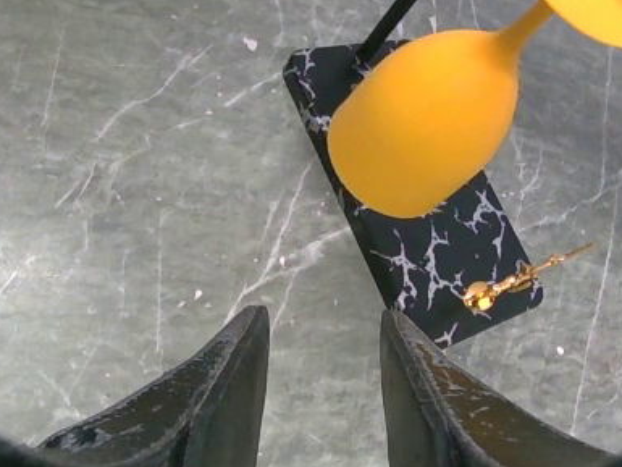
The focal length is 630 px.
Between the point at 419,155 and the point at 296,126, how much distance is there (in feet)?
0.664

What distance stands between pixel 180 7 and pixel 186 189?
0.162 metres

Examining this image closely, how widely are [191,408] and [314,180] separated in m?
0.410

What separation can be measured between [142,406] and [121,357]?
313 mm

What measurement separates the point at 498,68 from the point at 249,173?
8.93 inches

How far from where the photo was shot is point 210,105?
482 mm

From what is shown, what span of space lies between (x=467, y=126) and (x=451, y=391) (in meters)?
0.228

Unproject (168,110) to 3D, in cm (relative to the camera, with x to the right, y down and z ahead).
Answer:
(-10.4, -9.0, 46.6)

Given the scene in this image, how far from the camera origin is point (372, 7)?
1.960 ft

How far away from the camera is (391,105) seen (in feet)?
1.026

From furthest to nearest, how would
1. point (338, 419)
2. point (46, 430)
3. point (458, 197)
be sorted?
point (458, 197), point (338, 419), point (46, 430)

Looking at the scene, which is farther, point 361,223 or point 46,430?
point 361,223

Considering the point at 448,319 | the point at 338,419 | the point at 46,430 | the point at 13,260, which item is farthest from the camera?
the point at 448,319

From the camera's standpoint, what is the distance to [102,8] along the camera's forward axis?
18.82 inches

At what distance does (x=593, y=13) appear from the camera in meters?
0.225

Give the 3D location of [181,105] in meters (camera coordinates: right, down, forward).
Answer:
(-0.095, -0.094, 0.472)

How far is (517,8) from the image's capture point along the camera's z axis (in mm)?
693

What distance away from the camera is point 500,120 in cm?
31.2

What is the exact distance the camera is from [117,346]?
1.268 feet

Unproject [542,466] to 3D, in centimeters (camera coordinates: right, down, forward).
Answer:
(2.6, 2.6, 6.8)

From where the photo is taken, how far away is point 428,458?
89 mm

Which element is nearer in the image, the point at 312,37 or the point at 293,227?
the point at 293,227
